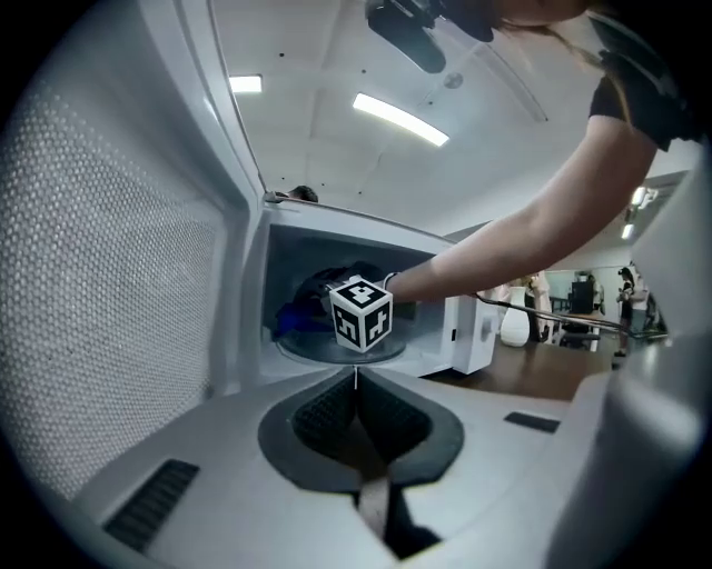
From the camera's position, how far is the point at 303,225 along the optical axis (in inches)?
7.37

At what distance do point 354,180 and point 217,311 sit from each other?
16.140ft

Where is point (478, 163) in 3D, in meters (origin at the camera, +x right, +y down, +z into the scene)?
(2.247, -2.192, 2.260)

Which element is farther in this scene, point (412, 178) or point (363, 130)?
point (412, 178)

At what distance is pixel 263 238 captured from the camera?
170 mm

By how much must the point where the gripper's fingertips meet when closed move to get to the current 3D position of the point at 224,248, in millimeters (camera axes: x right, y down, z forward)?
(-107, -80, -4)

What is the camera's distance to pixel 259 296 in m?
0.17

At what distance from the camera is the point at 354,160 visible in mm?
3392

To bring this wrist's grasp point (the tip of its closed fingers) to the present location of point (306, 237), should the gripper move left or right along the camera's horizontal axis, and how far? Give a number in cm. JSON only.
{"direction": "left", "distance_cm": 7.1}

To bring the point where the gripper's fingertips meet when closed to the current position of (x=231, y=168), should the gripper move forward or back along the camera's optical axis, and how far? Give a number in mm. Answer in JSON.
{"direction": "back", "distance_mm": 32}

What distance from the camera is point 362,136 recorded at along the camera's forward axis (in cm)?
266.9

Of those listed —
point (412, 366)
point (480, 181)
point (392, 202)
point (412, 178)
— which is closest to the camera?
point (412, 366)

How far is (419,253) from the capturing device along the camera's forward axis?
263 mm

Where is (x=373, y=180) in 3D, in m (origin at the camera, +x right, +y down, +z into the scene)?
(0.474, -2.774, 4.076)

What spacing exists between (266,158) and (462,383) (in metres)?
4.89

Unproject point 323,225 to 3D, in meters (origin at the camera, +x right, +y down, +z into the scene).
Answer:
(-0.039, -0.071, 0.196)

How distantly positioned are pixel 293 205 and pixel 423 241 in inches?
7.73

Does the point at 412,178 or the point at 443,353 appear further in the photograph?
the point at 412,178

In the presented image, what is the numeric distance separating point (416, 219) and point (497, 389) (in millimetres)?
4455

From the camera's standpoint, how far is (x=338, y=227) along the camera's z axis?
20.3 cm

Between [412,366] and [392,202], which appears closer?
[412,366]

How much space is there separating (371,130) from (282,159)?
217.1cm

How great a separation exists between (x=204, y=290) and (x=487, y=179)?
367.5 cm

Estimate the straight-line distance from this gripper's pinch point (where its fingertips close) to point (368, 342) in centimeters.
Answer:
10.5

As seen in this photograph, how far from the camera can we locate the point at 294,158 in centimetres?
328.0

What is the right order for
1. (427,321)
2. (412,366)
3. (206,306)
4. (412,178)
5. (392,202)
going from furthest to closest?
(392,202), (412,178), (427,321), (412,366), (206,306)

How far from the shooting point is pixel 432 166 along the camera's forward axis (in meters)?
3.21
